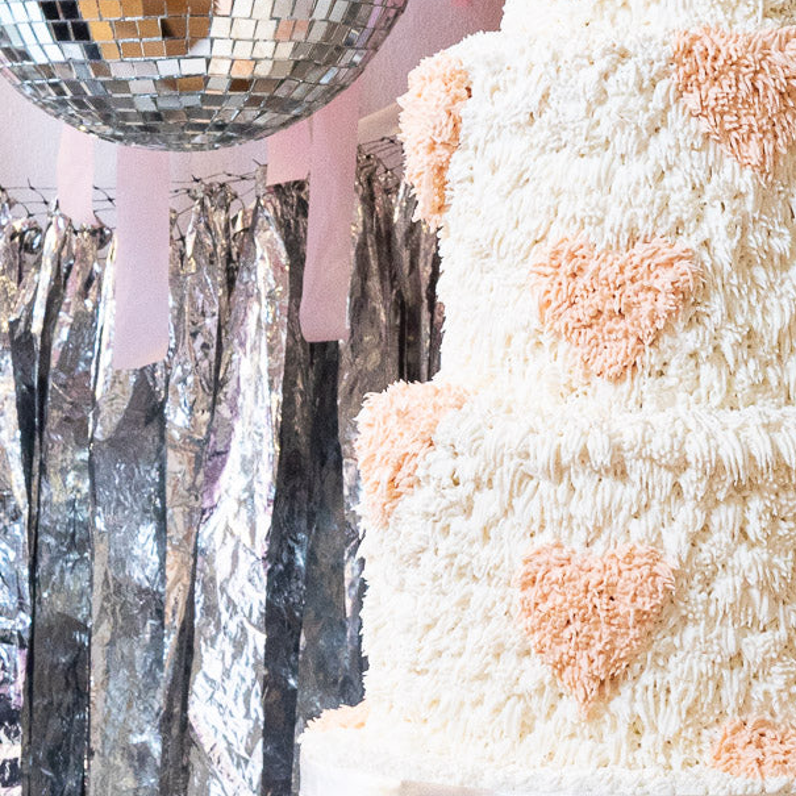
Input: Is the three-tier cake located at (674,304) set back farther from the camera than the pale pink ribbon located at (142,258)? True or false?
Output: false
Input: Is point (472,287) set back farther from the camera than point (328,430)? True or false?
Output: false
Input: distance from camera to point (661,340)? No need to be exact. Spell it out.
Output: four feet
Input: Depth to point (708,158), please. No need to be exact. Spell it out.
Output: four feet
